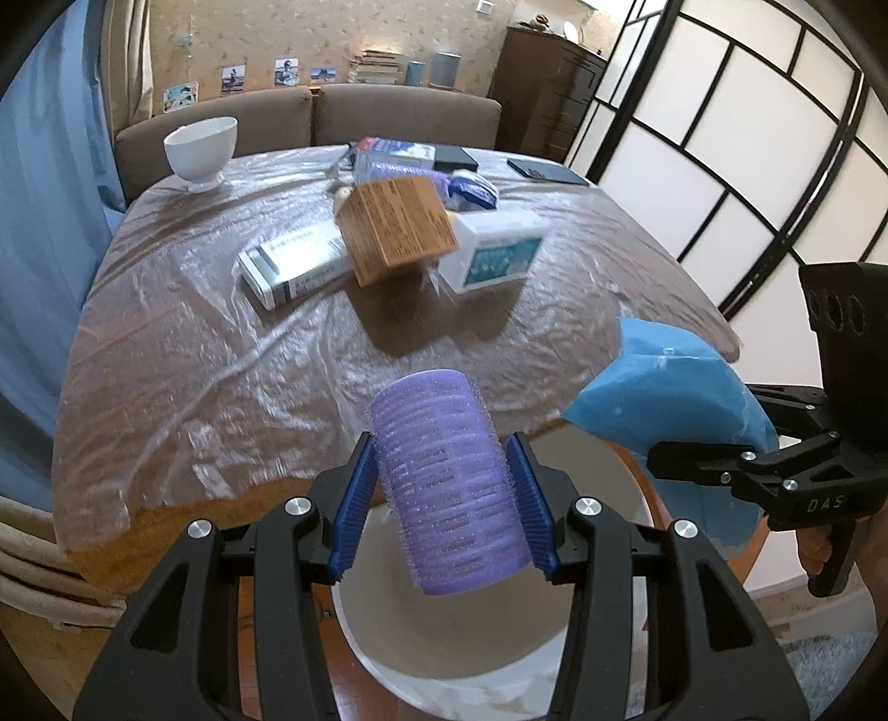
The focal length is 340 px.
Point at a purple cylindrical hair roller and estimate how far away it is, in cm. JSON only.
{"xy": [447, 488], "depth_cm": 9.1}
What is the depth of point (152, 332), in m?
0.16
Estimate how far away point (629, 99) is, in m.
0.79
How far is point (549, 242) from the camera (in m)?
0.32
